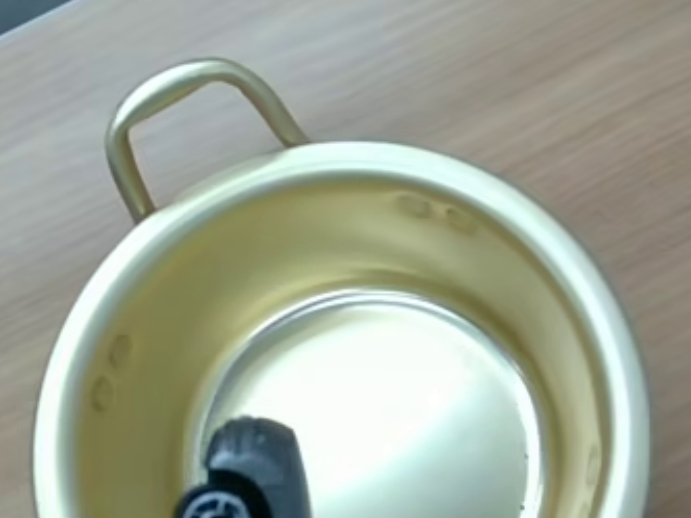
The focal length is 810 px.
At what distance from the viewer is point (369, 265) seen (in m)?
0.270

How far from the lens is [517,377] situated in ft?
0.862

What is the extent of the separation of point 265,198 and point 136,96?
0.045 m

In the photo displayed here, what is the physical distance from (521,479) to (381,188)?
104 millimetres

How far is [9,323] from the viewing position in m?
0.317

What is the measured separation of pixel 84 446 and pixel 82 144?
16.0 cm

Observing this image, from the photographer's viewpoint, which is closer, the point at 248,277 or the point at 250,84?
the point at 250,84

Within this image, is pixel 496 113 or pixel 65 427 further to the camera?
pixel 496 113

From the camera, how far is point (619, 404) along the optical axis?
19.3 cm

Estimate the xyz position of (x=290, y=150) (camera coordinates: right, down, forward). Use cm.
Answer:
(-1.6, -3.0, 23.8)

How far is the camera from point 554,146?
307 mm

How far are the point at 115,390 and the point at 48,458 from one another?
3.1 centimetres

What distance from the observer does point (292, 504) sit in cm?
9.9

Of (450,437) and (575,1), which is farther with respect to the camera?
(575,1)

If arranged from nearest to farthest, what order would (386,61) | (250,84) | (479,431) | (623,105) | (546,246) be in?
1. (546,246)
2. (250,84)
3. (479,431)
4. (623,105)
5. (386,61)

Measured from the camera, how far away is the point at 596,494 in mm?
188

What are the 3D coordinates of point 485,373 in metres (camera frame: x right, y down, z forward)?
(0.048, 0.039, 0.269)

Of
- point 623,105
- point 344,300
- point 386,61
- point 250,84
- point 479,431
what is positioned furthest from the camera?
point 386,61

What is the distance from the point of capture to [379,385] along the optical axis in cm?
27.5

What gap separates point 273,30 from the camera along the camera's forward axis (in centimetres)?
35.1

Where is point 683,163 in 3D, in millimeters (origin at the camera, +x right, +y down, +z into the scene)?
(124, -35, 296)

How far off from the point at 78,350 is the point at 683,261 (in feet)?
0.668

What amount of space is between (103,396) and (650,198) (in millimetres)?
200
